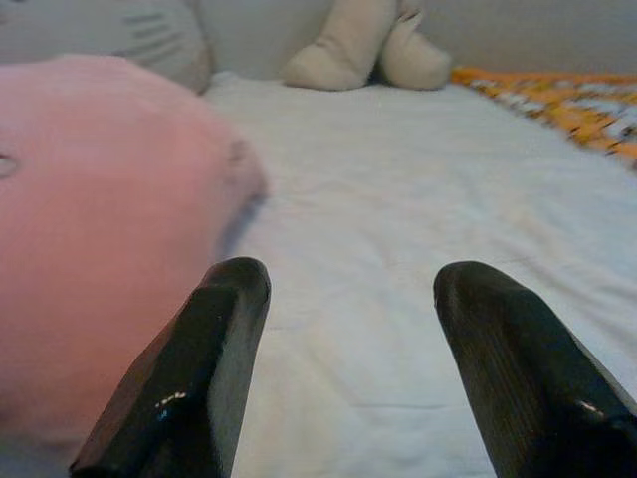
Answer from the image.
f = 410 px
| the spot at pixel (359, 193) depth from viewpoint | 52 centimetres |
| the spot at pixel (80, 103) camera distance | 28 centimetres |
| distance to the spot at pixel (298, 294) minus distance to the spot at pixel (256, 337) | 24 centimetres |
